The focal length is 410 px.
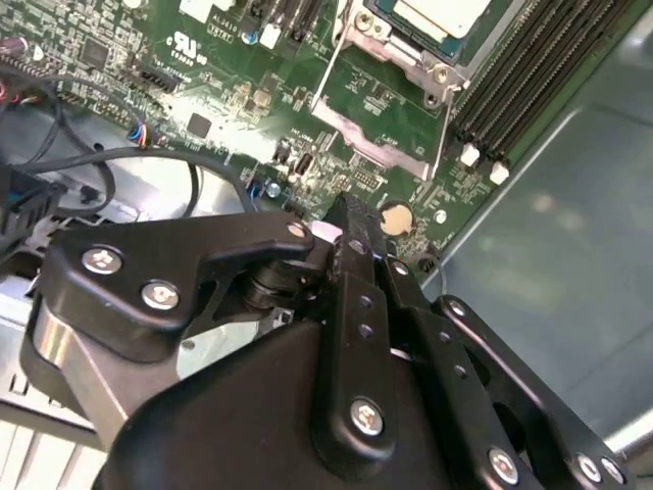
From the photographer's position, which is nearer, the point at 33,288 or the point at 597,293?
the point at 597,293

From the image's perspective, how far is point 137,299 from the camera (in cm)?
6.6

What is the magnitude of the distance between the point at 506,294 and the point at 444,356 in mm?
122

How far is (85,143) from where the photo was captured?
0.711ft

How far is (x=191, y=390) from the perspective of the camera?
60mm

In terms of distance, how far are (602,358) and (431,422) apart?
3.55 inches

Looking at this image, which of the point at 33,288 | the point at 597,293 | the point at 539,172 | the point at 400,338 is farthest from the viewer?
the point at 539,172

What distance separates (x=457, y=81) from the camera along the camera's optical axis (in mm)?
202

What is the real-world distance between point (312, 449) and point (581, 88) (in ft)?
0.75

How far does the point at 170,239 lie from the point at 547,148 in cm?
20.5

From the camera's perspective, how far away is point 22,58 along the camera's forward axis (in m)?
0.20

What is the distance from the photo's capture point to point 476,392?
0.08m

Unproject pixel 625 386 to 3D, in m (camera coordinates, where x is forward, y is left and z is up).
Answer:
(0.119, -0.090, -0.043)

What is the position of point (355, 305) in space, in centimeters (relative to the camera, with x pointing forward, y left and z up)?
(8.8, -0.7, -1.4)

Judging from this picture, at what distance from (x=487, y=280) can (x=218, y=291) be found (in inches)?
6.21

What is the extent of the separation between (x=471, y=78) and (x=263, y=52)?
0.10 metres

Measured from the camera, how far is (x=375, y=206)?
24.2 centimetres

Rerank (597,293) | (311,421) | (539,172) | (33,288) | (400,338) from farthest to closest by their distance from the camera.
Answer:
1. (539,172)
2. (33,288)
3. (597,293)
4. (400,338)
5. (311,421)

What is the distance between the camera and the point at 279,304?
110mm

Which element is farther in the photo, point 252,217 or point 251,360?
point 252,217

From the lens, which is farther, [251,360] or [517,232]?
[517,232]

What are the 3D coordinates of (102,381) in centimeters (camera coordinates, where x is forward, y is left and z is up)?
(6.2, 3.5, -2.1)

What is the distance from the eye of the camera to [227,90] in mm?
208
